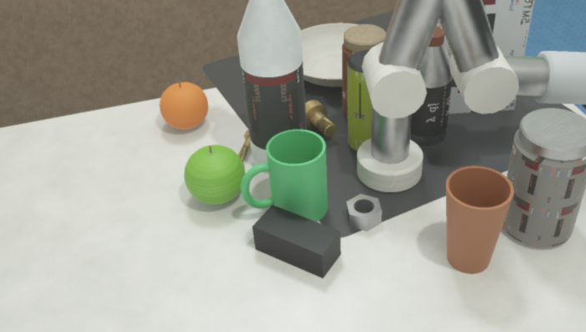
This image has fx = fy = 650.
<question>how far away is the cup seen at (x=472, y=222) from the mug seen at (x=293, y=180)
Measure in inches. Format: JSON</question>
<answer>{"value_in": 8.0}</answer>
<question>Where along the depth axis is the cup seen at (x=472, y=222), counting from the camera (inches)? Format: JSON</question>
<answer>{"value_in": 25.4}</answer>
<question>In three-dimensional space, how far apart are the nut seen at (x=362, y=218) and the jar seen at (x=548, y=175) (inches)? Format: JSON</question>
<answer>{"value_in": 8.3}</answer>
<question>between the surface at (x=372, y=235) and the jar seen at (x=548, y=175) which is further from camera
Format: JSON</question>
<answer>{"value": "surface at (x=372, y=235)"}</answer>
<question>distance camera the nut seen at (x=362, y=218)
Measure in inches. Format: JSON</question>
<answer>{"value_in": 29.6}</answer>
